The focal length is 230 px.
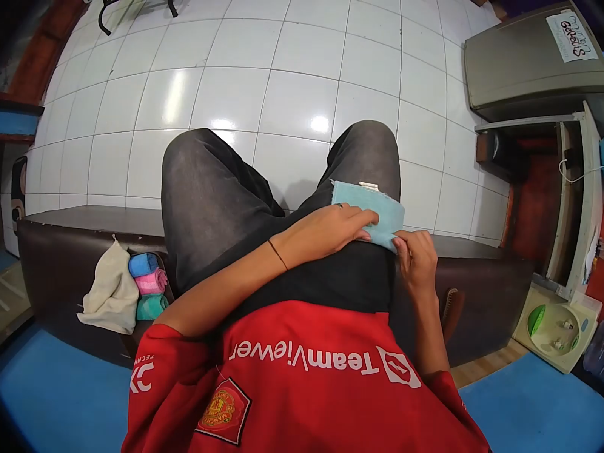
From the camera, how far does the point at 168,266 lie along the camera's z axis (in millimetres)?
394

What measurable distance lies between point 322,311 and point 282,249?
0.10 m

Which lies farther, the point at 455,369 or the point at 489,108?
the point at 489,108

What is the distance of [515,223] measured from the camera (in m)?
1.02

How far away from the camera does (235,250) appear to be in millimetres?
346

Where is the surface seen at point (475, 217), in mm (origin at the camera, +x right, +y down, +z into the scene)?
(1029, -63, 1103)

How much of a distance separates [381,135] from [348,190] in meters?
0.16

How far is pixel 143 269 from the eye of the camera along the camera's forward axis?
13.47 inches

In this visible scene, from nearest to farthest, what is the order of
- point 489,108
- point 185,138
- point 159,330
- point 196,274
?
1. point 159,330
2. point 196,274
3. point 185,138
4. point 489,108

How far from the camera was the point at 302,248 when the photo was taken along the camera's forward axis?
0.989ft

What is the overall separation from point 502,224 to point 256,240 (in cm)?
165.0

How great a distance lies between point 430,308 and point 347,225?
20.4 centimetres

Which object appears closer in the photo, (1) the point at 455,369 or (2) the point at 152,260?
(2) the point at 152,260

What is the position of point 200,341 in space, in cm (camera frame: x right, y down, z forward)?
(-13.8, 15.0, 26.0)

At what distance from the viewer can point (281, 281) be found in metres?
0.31

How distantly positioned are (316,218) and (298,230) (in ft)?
0.10

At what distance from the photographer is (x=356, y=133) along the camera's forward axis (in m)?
0.43

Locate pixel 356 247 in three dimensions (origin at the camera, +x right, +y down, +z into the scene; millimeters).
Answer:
(83, 32, 346)

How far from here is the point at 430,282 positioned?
32.2 cm

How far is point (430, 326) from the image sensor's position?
0.32 meters

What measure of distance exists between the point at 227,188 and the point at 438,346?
0.46 meters

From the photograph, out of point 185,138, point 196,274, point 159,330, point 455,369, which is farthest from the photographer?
point 455,369
